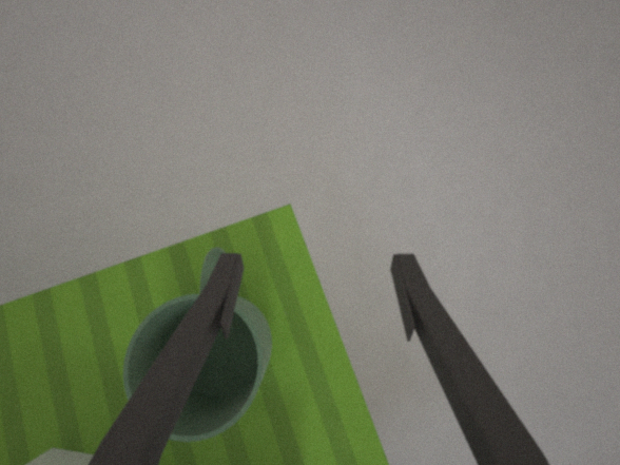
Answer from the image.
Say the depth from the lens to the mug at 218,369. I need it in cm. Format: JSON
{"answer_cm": 27.7}
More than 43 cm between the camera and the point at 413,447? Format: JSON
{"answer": true}
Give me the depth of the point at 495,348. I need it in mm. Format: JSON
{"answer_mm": 1101}
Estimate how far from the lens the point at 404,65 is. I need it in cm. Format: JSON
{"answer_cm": 130.3}
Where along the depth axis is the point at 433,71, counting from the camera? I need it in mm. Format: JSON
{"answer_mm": 1304}
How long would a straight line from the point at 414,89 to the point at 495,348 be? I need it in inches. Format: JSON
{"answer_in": 39.8}
